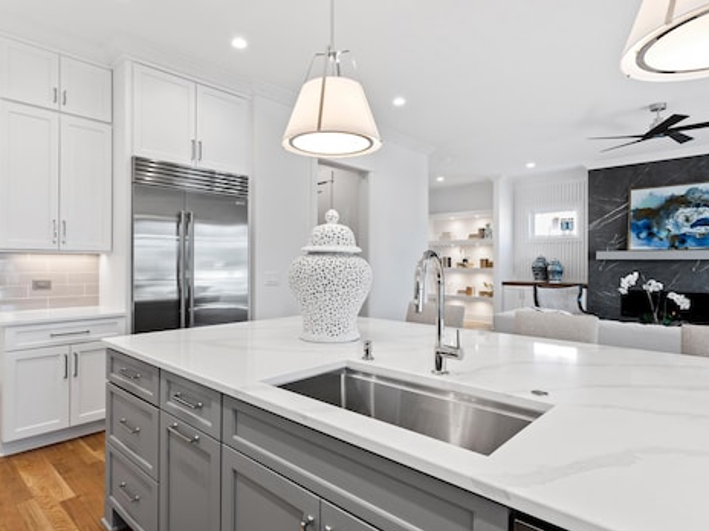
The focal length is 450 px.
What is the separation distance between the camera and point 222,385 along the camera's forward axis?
1.30 m

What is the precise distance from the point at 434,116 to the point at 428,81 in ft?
3.06

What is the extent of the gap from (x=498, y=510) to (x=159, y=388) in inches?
50.5

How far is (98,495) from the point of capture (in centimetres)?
230

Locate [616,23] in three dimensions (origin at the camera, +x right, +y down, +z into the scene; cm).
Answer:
(169, -156, 297)

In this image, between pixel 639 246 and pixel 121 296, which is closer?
pixel 121 296

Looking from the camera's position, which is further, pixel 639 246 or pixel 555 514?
pixel 639 246

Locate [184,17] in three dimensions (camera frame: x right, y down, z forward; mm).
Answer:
(-1102, -1600, 2853)

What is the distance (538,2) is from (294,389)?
2.69 metres

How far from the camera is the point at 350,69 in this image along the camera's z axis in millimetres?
3636

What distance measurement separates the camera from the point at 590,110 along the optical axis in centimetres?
465

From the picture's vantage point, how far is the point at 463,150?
6.17 metres

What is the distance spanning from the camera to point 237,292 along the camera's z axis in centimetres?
370

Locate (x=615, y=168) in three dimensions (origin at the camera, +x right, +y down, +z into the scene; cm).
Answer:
(392, -146, 694)

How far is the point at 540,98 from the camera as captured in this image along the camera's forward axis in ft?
14.1

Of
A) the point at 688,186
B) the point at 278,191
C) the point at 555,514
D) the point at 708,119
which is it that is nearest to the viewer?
the point at 555,514

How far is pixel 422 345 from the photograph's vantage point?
6.17 feet

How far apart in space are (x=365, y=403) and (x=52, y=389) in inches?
94.6

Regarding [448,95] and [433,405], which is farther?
[448,95]

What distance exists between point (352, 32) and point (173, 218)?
1846 mm

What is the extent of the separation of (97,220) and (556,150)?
5.71 metres

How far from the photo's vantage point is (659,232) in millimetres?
6551

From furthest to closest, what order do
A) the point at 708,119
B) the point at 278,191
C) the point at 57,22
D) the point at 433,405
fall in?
the point at 708,119 > the point at 278,191 > the point at 57,22 > the point at 433,405
